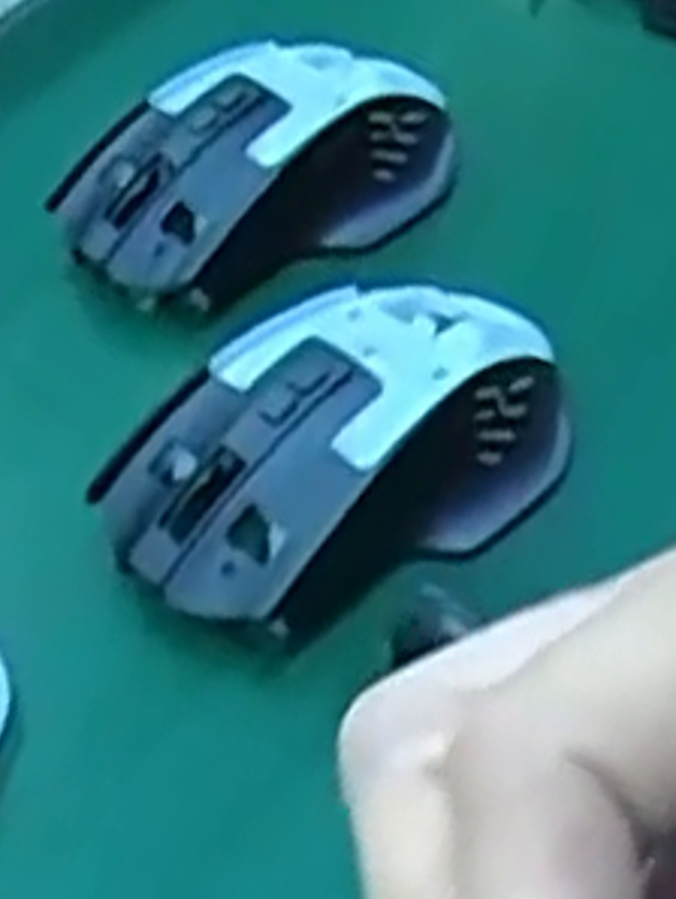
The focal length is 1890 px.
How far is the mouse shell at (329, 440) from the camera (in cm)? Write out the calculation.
Edges: (117, 563), (551, 345)
True size ≈ 11.0 cm
Size in the image = √((551 - 117)² + (563 - 345)²) = 486 px
Distance from the camera = focal length × true size / size in the image = 1890 × 11.0 / 486 = 42.8 cm
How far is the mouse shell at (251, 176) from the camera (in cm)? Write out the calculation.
Edges: (68, 255), (443, 92)
True size ≈ 11.1 cm
Size in the image = √((443 - 68)² + (255 - 92)²) = 409 px
Distance from the camera = focal length × true size / size in the image = 1890 × 11.1 / 409 = 51.3 cm
